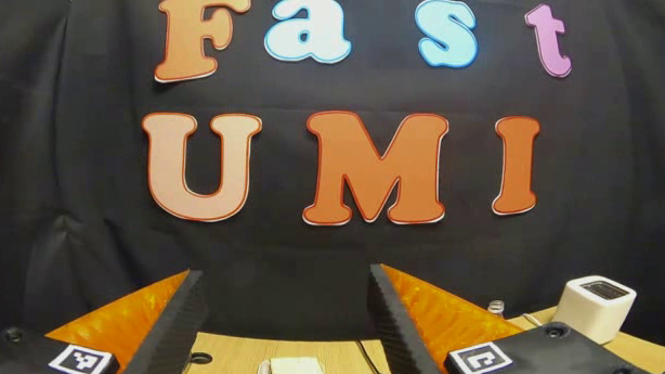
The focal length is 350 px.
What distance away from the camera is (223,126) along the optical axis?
78.1 cm

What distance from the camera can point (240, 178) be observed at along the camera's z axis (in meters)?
0.787

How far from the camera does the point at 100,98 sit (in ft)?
2.525

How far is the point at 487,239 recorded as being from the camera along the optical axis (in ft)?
2.739

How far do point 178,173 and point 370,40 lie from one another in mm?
610

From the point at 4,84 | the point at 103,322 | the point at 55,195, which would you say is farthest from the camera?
the point at 55,195

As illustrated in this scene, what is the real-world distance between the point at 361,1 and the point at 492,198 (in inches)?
26.29

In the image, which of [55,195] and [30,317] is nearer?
[30,317]

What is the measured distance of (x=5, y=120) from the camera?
1.707 feet

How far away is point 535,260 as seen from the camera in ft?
2.813

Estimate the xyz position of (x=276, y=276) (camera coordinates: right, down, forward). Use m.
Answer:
(-0.126, 0.252, 0.811)

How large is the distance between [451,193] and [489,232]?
170mm

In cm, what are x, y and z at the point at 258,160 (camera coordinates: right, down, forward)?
(-17.1, -6.6, 78.5)

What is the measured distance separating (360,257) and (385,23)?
65.9 cm

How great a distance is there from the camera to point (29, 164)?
60.4 cm

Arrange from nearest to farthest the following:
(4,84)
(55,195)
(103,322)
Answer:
(103,322)
(4,84)
(55,195)

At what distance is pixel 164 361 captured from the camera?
93 mm

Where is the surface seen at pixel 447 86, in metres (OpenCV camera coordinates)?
(0.294, -0.267, 0.795)

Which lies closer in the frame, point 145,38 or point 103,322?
point 103,322

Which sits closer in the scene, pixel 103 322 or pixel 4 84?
pixel 103 322

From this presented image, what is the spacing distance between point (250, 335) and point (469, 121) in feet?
2.701

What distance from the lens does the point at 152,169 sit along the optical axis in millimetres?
785

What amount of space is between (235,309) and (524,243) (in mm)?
774
